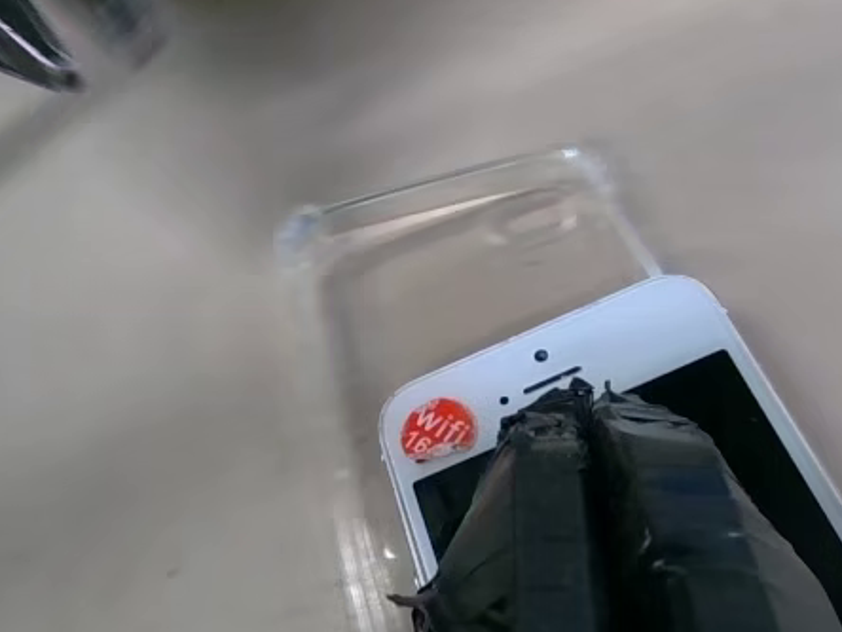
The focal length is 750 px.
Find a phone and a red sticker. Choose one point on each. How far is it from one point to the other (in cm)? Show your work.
Phone: pixel (660, 342), depth: about 12.2 cm
Red sticker: pixel (442, 427), depth: about 12.1 cm
Gap across the image: about 3.8 cm
Depth gap = 12.2 - 12.1 = 0.1 cm
Distance = sqrt(gap across the image^2 + depth gap^2) = sqrt(3.8^2 + 0.1^2) = 3.8 cm
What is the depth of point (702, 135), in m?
0.14
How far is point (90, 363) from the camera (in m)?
0.14
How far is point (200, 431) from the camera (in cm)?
13.1
